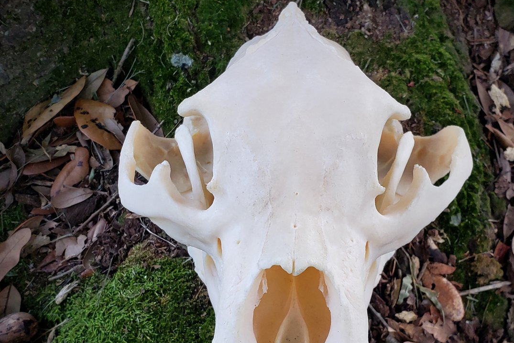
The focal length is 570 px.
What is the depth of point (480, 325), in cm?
42.8
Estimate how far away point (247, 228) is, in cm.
26.9
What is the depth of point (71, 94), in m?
0.469
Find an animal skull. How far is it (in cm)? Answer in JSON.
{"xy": [290, 226], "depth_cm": 25.8}
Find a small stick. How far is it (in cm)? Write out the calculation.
Location: (485, 288)
Opposite edges: (459, 293), (511, 282)
Apparent span = sqrt((511 - 459)**2 + (293 - 282)**2) = 53 px
Physical span ~ 4.0 cm
Distance from the camera = focal length * physical span / apparent span = 570 * 4.0 / 53 = 43.0 cm
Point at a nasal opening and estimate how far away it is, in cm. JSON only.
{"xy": [290, 316], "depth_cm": 29.0}
